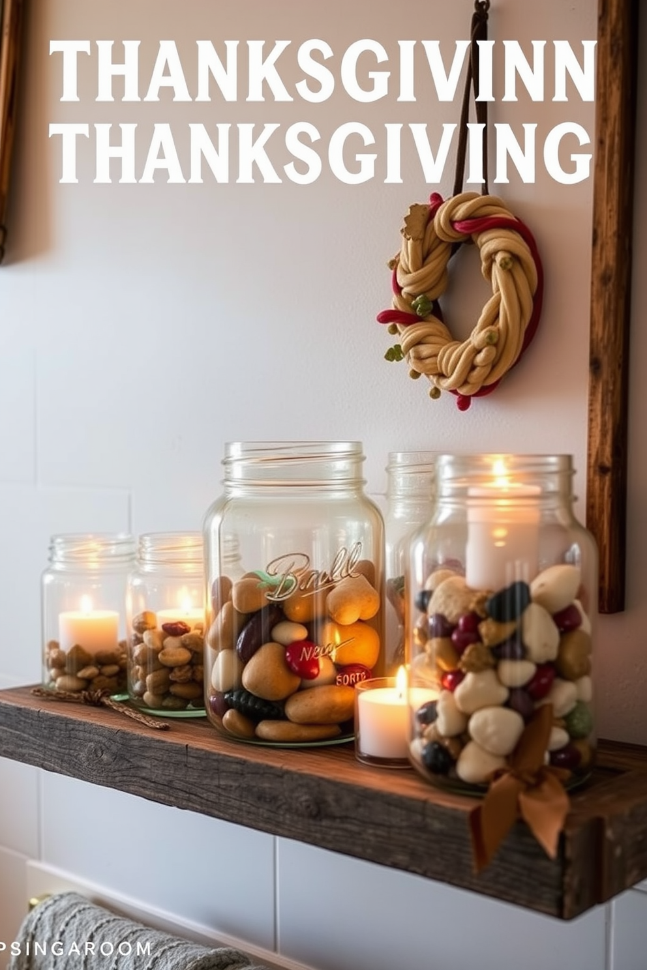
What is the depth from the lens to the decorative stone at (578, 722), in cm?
72.8
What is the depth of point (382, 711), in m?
0.801
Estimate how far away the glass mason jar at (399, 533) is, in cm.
94.3
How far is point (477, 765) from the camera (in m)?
0.698
